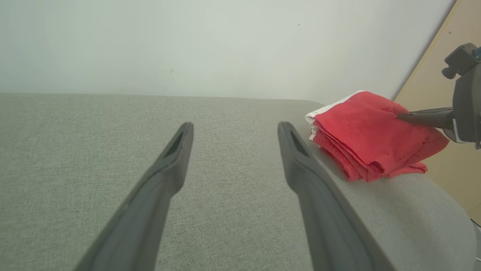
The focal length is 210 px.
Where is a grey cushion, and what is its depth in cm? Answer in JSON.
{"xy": [55, 151], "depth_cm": 23.4}
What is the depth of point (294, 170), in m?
0.08
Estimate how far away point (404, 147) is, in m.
0.33
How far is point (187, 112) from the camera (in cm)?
39.0
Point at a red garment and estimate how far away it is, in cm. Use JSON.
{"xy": [378, 145], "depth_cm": 34.2}
